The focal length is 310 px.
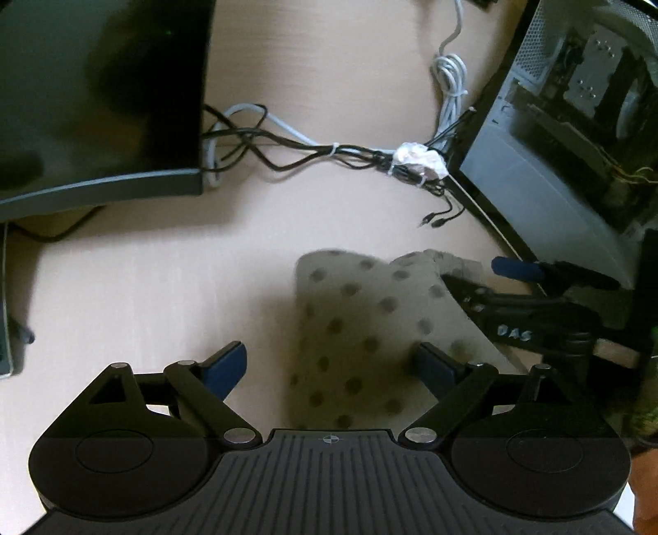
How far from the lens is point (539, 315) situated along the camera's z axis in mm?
155

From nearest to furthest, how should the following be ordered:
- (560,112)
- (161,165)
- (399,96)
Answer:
(161,165) → (560,112) → (399,96)

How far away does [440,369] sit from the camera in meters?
0.11

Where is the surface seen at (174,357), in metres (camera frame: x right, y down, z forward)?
(-0.104, 0.056, 0.184)

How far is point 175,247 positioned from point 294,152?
0.20m

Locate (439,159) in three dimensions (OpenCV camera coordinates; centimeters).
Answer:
(15.4, -16.1, 39.2)

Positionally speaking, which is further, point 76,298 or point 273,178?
point 273,178

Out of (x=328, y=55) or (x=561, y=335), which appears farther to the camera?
(x=328, y=55)

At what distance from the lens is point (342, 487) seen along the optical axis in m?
0.04

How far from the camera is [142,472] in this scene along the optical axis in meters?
0.04

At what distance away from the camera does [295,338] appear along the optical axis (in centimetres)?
22.0

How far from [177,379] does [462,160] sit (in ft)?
1.48

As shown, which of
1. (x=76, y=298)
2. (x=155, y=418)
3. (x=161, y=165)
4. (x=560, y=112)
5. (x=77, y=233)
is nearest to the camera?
(x=155, y=418)

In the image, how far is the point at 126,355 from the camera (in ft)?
0.56

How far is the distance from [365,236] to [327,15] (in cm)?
26.4

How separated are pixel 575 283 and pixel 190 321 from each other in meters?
0.31

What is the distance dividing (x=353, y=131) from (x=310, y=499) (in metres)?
0.44

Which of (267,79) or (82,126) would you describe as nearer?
(82,126)

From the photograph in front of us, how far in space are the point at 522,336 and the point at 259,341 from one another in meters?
0.18

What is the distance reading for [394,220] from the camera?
1.135ft

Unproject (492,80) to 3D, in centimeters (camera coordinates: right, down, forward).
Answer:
(23.2, -27.6, 33.1)

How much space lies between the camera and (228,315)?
0.22 metres

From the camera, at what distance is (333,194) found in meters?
0.35
